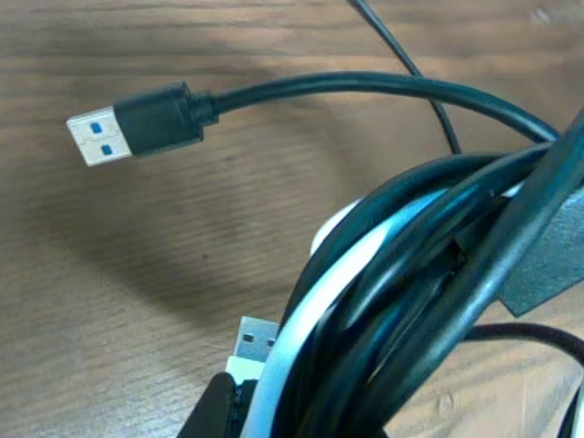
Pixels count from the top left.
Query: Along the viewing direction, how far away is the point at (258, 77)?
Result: 27.7 centimeters.
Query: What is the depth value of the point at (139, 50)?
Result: 25.5 centimeters.
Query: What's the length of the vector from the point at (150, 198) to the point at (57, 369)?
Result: 8.5 centimeters.
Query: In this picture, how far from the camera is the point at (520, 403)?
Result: 28.5 centimeters.
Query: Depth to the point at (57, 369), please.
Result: 20.8 centimeters.
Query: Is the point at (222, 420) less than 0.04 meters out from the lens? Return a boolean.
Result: False
